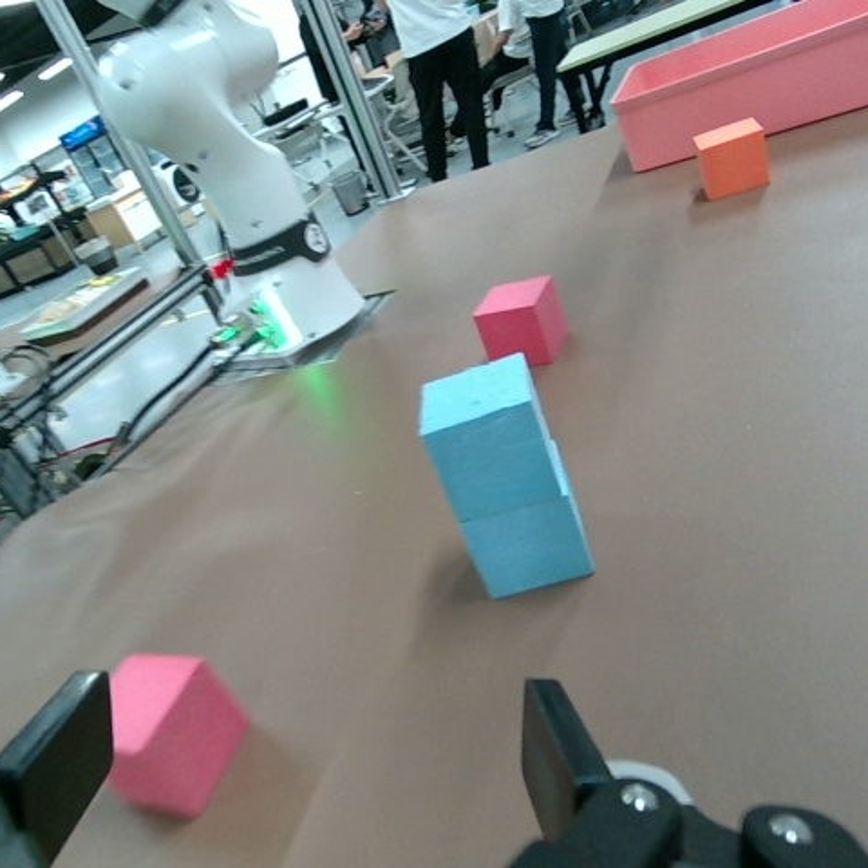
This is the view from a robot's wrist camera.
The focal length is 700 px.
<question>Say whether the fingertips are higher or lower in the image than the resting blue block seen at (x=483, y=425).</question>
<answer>Lower.</answer>
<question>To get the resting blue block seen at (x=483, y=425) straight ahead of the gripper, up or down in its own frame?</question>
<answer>Up.</answer>
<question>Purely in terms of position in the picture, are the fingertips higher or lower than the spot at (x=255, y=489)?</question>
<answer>Lower.</answer>
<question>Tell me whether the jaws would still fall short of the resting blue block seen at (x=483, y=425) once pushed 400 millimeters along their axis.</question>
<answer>No.</answer>
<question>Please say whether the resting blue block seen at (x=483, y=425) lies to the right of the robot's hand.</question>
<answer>Yes.</answer>
